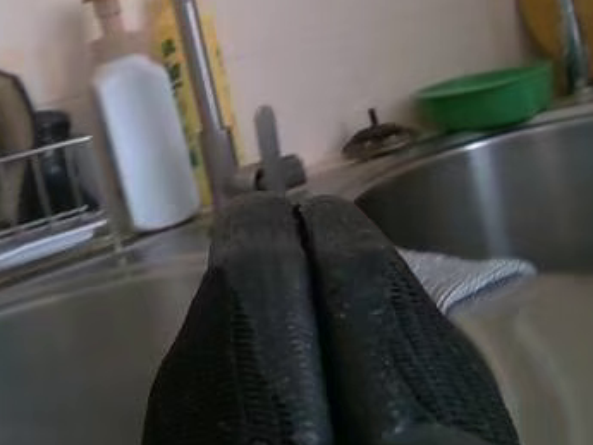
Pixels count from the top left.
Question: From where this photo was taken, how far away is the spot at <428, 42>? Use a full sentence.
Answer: The estimated depth of the spot at <428, 42> from the camera is 0.738 m.

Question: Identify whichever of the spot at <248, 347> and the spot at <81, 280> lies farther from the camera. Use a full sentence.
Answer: Between the spot at <81, 280> and the spot at <248, 347>, the one that lies farther from the camera is the spot at <81, 280>.

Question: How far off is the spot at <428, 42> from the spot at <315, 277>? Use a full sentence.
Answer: The 3D distance between the spot at <315, 277> and the spot at <428, 42> comes to 0.708 m.

